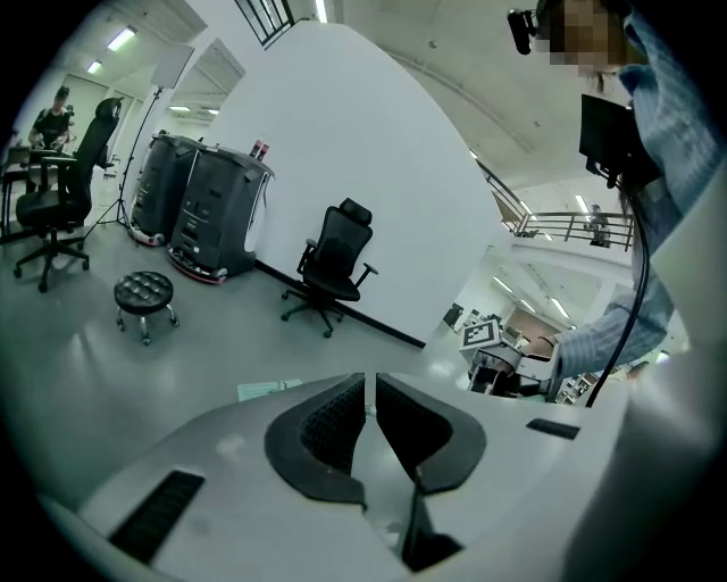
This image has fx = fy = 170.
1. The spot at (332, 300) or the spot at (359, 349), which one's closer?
spot at (359, 349)
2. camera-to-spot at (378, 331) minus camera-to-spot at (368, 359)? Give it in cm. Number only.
62
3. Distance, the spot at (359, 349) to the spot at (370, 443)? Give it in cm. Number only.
84
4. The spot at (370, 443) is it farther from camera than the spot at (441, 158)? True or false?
false
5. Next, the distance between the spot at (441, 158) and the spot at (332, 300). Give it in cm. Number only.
204
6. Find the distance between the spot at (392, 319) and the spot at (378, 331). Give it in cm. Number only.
22
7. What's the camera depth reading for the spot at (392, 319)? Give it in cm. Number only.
211
